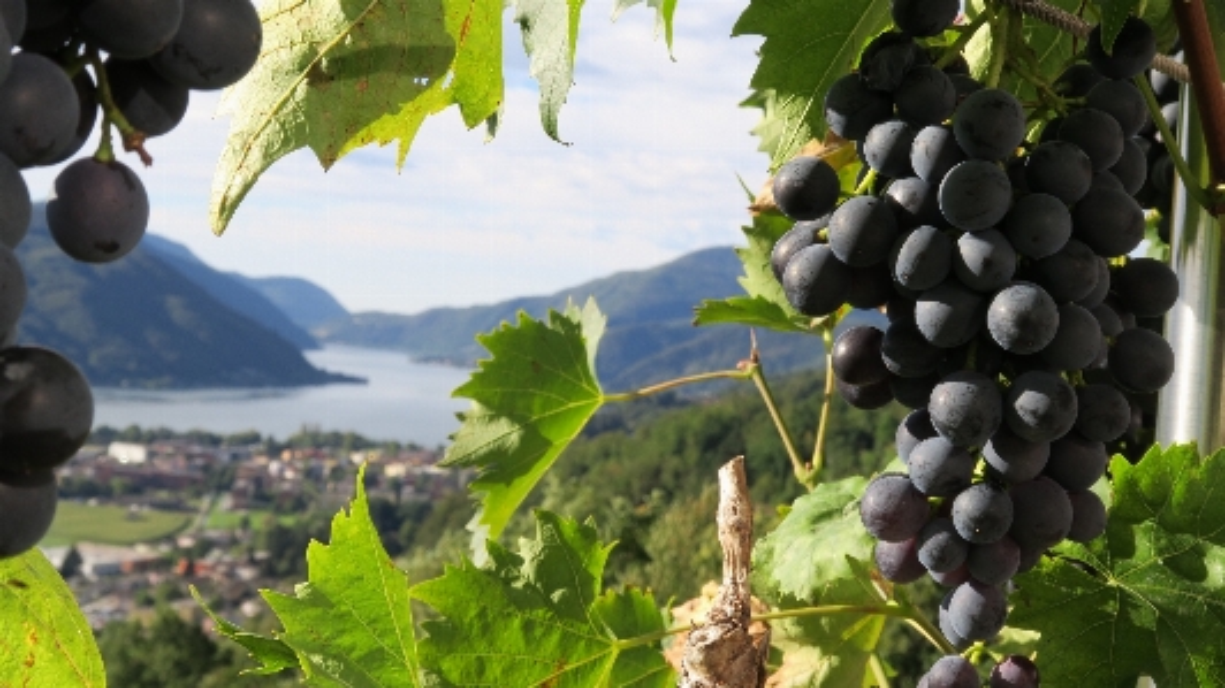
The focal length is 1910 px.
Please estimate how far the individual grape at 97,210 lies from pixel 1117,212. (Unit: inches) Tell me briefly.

7.4 inches or so.

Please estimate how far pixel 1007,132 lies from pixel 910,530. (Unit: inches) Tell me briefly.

3.0 inches or so.

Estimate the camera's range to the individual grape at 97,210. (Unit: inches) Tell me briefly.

Looks like 13.7 inches.

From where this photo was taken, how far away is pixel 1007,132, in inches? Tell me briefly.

Maybe 13.9 inches.

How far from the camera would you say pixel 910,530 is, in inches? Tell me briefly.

Around 13.9 inches.

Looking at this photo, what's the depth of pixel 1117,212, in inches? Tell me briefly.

It's 13.9 inches away.

